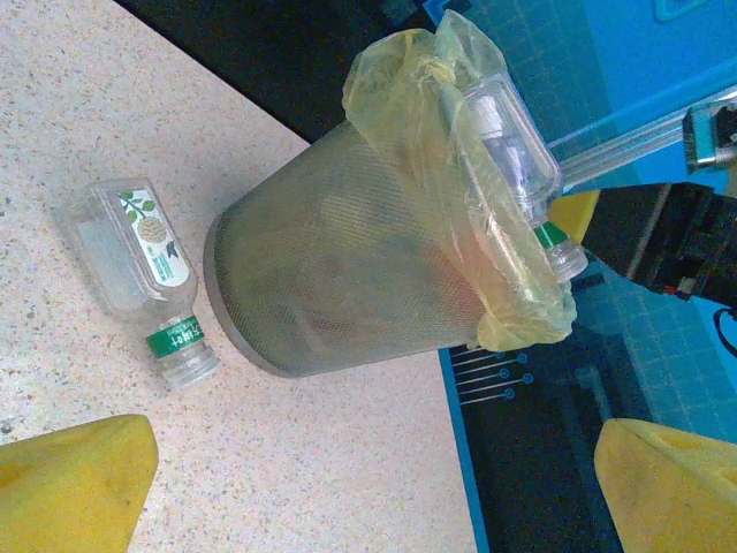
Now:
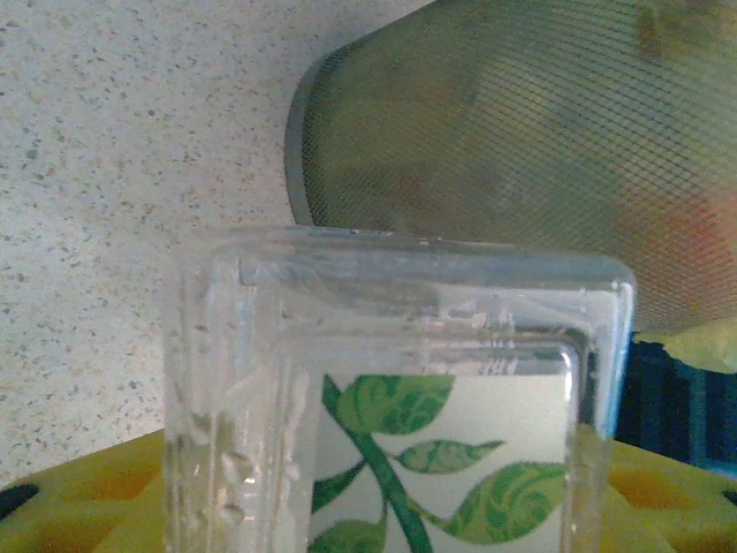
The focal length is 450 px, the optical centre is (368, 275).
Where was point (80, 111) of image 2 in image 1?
[56, 285]
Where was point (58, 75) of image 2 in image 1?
[39, 266]
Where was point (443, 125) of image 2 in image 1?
[307, 239]
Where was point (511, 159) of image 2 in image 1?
[351, 250]
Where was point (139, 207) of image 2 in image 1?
[105, 343]
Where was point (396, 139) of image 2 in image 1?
[281, 255]
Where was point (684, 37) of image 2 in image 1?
[410, 166]
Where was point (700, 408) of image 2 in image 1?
[609, 409]
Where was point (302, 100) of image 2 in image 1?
[213, 245]
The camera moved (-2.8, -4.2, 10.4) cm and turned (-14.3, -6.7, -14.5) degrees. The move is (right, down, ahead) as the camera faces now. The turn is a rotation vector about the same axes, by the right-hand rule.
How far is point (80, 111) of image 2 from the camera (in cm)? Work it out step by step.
Same point in image 1: (56, 285)
Lens distortion: small
Without the rotation = (56, 285) rotated by (14.3, 6.7, 14.5) degrees = (137, 104)
Parallax in x = 137 - 80 = 57 px
Pixels from centre = 137 - 368 = -231 px
Depth = (focal length * move right - pixels from centre * move ahead) / parallax = (450 * (-2.8) - (-231) * 10.4) / 57 = (-1260 - (-2402.4)) / 57 = 1142.4 / 57 = 20.0 cm
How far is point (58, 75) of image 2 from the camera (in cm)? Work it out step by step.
Same point in image 1: (39, 266)
Lens distortion: small
Without the rotation = (39, 266) rotated by (14.3, 6.7, 14.5) degrees = (124, 81)
Parallax in x = 124 - 58 = 66 px
Pixels from centre = 124 - 368 = -244 px
Depth = (focal length * move right - pixels from centre * move ahead) / parallax = (450 * (-2.8) - (-244) * 10.4) / 66 = (-1260 - (-2537.6)) / 66 = 1277.6 / 66 = 19.4 cm
